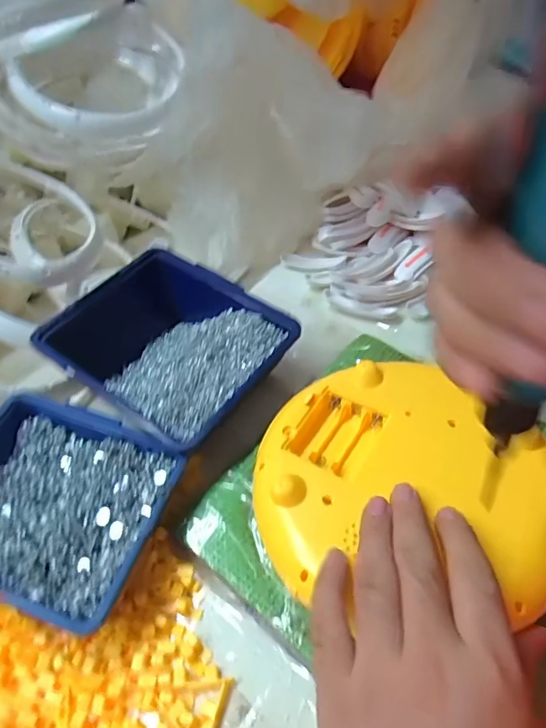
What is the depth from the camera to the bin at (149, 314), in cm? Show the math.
Edge pixels: (84, 295), (232, 411)
Physical size across the line of sight ≈ 15.4 cm
Apparent size = √((232 - 84)² + (411 - 295)²) = 188 px
Focal length ≈ 480 px
Depth = focal length × physical size / apparent size = 480 × 15.4 / 188 = 39.3 cm
